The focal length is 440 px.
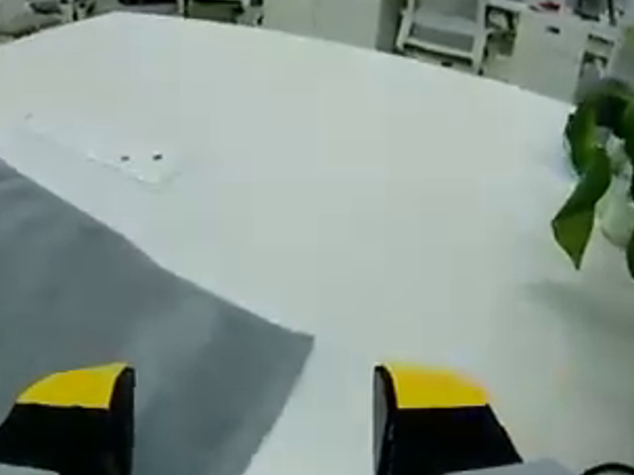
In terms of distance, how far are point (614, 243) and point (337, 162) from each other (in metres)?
0.315

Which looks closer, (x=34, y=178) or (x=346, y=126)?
(x=34, y=178)

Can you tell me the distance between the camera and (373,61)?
0.768 m

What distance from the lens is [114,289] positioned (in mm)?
285

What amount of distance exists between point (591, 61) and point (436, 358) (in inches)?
93.71

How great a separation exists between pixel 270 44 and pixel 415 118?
0.385 metres

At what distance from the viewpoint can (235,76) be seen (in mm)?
642

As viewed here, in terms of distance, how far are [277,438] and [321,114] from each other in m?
0.427

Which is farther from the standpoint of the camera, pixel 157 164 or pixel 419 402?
pixel 157 164

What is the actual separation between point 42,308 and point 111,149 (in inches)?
9.08

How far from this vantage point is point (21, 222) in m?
0.320

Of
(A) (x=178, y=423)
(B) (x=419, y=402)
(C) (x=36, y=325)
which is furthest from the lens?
(C) (x=36, y=325)

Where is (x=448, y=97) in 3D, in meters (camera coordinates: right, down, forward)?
(0.215, -0.213, 0.660)

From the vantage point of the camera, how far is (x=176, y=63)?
67.1cm

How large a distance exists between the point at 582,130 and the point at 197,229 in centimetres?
33.9

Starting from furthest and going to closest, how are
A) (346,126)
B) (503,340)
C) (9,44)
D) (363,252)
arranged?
(9,44)
(346,126)
(363,252)
(503,340)

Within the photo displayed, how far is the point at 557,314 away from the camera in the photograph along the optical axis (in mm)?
313

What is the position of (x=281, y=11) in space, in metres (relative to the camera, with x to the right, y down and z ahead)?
(-0.189, -1.407, 2.522)

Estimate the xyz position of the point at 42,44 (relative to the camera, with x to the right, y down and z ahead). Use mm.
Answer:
(-580, -404, 753)

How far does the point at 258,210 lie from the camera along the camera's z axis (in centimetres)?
37.8

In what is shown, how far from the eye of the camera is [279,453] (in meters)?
0.215

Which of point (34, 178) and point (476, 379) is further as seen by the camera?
point (34, 178)

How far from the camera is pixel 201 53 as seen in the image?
2.394 feet
